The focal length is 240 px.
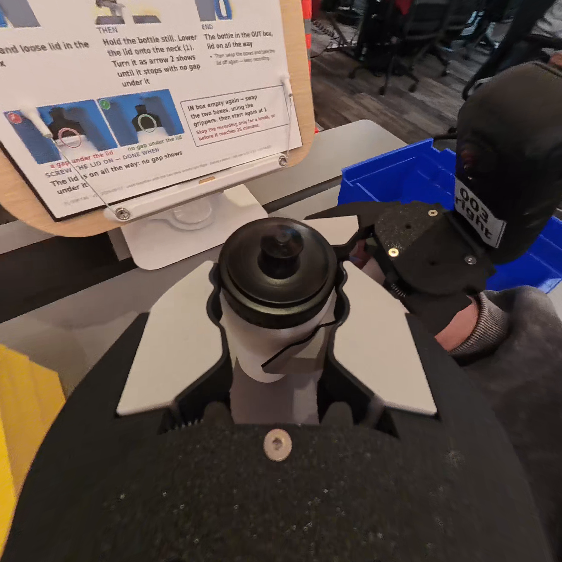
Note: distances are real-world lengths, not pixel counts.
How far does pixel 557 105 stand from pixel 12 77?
319mm

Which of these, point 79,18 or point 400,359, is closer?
point 400,359

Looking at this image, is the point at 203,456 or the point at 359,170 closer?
the point at 203,456

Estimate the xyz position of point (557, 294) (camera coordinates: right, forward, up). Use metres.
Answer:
(0.457, 0.390, -0.022)

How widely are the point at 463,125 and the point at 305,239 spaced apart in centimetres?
8.3

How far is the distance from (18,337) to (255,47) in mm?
432

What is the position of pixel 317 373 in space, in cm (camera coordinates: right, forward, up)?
(4.5, 29.4, -11.5)

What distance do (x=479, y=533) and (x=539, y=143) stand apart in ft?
0.351

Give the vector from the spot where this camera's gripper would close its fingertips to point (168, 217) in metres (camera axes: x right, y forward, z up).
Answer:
(-0.186, 0.250, 0.096)

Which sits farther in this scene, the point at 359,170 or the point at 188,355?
the point at 359,170

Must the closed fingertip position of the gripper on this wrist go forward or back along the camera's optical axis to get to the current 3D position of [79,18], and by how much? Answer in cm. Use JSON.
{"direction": "forward", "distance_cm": 3.8}

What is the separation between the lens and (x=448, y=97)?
242.4cm

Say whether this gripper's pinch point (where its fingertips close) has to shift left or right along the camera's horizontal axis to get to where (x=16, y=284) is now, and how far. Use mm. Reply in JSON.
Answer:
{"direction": "left", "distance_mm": 357}

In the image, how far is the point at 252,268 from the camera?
0.118 metres

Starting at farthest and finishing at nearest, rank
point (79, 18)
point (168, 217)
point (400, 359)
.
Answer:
point (168, 217), point (79, 18), point (400, 359)

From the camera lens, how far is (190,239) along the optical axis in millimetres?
380

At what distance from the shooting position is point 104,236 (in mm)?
373

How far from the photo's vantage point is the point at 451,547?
1.46 inches

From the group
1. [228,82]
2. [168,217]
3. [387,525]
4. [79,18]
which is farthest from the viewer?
[168,217]

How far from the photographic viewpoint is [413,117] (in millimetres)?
2139

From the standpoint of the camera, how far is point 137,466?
4.6 centimetres

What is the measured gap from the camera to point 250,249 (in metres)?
0.124

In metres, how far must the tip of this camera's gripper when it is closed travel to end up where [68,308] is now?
0.327

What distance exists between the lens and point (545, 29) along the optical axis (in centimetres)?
120.3

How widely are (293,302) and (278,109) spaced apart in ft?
0.916

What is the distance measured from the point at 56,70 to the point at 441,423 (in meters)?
0.319

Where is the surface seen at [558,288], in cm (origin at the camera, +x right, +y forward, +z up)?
(46.4, 39.5, -1.3)
